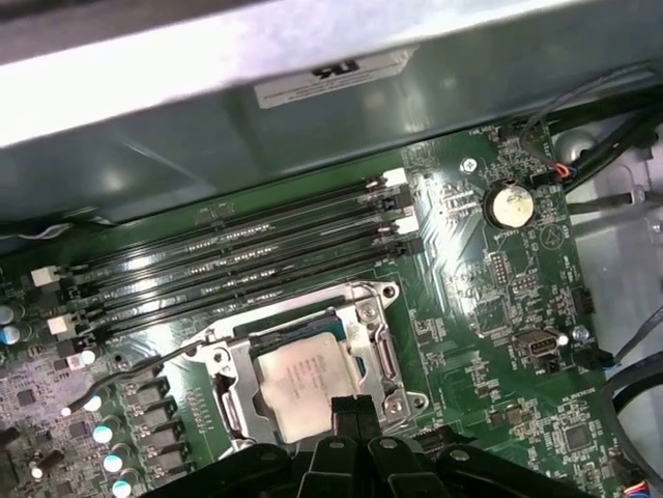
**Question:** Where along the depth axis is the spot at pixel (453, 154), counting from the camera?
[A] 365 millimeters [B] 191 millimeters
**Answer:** [B] 191 millimeters

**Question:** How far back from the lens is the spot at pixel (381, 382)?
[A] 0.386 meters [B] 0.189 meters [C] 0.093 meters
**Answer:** [B] 0.189 meters

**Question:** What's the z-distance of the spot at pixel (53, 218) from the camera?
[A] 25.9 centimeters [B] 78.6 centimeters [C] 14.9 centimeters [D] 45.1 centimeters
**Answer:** [C] 14.9 centimeters

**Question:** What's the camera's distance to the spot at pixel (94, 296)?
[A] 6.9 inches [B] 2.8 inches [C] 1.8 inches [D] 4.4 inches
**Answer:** [A] 6.9 inches

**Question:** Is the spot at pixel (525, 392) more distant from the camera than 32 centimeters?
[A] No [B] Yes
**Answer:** [A] No

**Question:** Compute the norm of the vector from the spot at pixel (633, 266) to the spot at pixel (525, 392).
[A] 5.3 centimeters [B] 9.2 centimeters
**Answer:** [B] 9.2 centimeters

